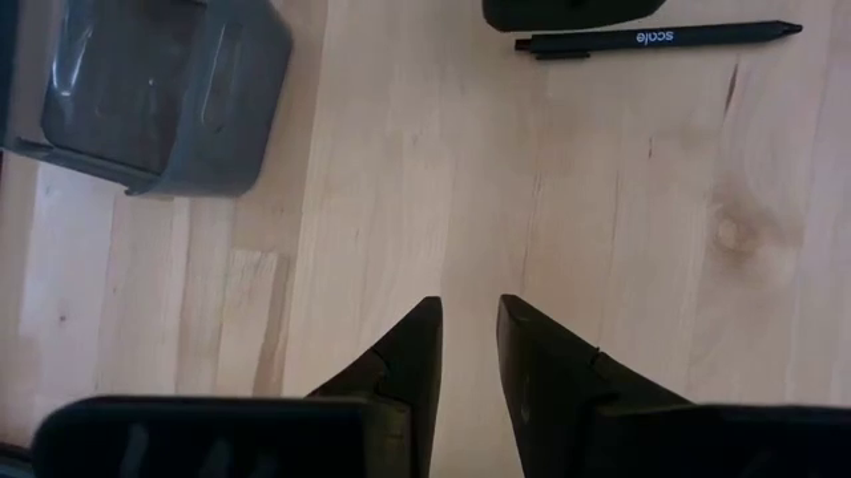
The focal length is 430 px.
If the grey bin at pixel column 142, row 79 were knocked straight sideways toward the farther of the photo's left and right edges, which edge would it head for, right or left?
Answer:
right
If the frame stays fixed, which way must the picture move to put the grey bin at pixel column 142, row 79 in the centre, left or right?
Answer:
right
